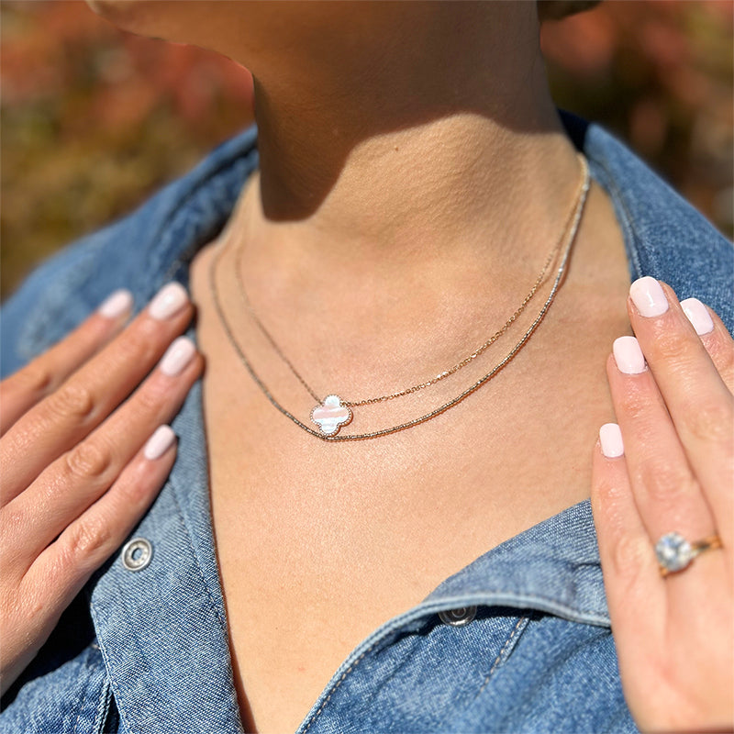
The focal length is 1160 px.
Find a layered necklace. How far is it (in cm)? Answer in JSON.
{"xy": [341, 407], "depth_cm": 40.1}
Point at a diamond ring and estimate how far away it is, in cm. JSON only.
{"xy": [681, 550], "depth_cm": 31.6}
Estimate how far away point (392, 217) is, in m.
0.397
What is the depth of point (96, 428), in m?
0.415
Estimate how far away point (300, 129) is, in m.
0.389
